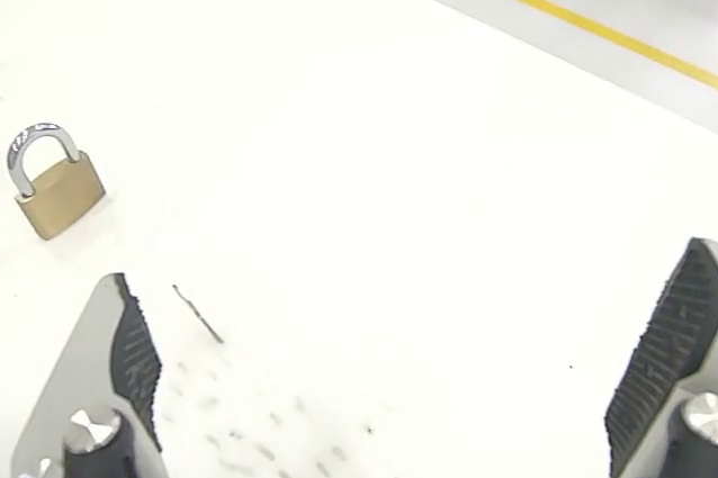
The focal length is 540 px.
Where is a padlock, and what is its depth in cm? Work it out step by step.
Location: (59, 199)
Edge pixels: (16, 199), (84, 152)
Apparent span = sqrt((84 - 16)^2 + (199 - 152)^2) = 83 px
Actual span ≈ 4.5 cm
Distance = focal length * actual span / apparent span = 540 * 4.5 / 83 = 29.3 cm
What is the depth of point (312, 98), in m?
0.396
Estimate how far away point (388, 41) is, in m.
0.451
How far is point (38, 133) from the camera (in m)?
0.275
